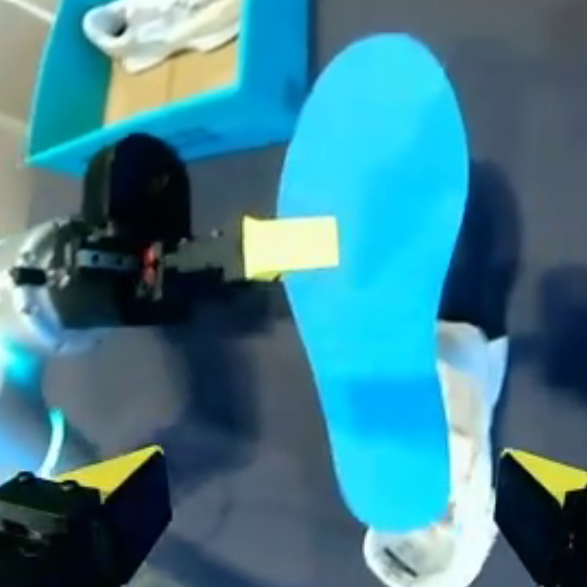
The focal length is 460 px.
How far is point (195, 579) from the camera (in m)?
0.57
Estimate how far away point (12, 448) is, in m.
0.25
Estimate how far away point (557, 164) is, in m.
0.41
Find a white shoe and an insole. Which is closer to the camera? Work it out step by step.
White shoe: pixel (180, 5), depth ~ 47.7 cm
Insole: pixel (378, 147), depth ~ 20.0 cm
Comparison: 20.0 < 47.7
Closer to the camera: insole
